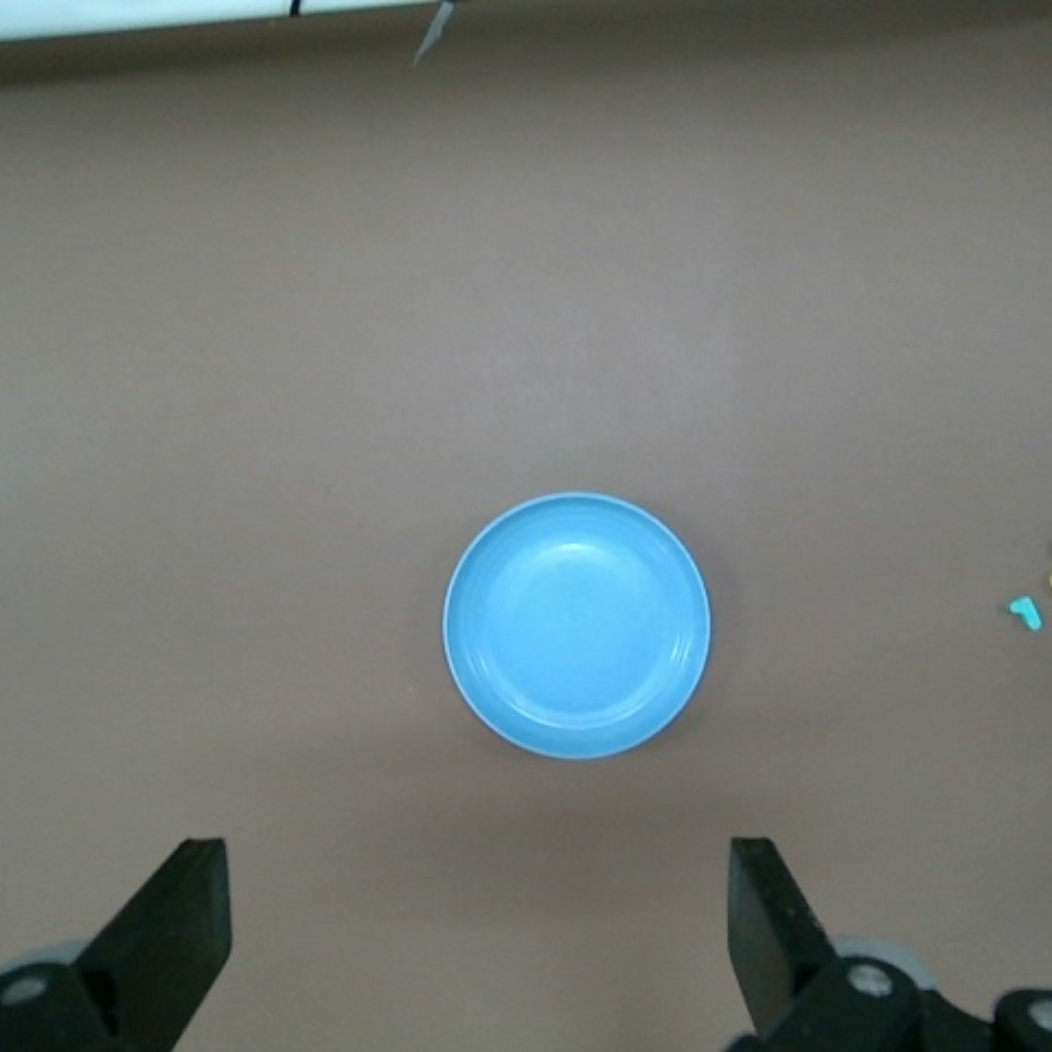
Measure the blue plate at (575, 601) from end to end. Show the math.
True span ≈ 19.7 cm
Edge pixels: (443, 625), (709, 625)
Span in the image = 709 - 443 = 266 px
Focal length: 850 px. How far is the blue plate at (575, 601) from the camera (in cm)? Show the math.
Distance from the camera = focal length * true span / span in the image = 850 * 19.7 / 266 = 63.0 cm
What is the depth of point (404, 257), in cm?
65.0
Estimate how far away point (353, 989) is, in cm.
66.6
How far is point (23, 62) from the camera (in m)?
0.659
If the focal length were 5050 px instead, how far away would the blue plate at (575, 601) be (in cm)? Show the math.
Distance from the camera = focal length * true span / span in the image = 5050 * 19.7 / 266 = 374.0 cm
